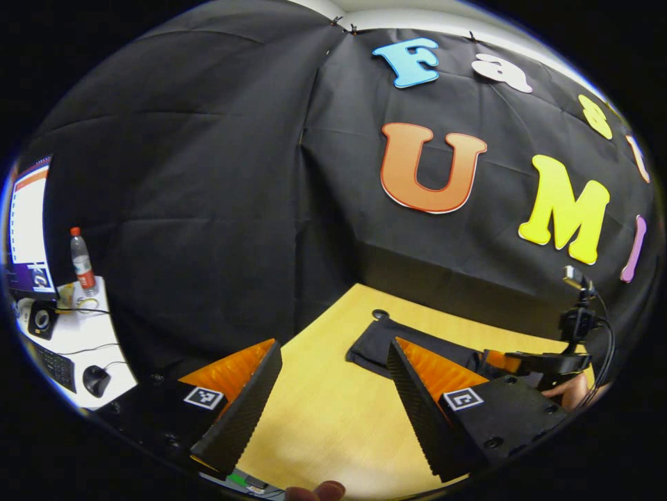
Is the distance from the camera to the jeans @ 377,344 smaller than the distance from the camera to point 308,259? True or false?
True
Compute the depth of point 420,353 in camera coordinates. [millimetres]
114 mm
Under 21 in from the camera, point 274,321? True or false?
False
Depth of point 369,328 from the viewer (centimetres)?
54.6 cm
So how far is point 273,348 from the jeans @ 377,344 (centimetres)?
43.4 cm
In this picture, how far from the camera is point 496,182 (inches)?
17.5 in
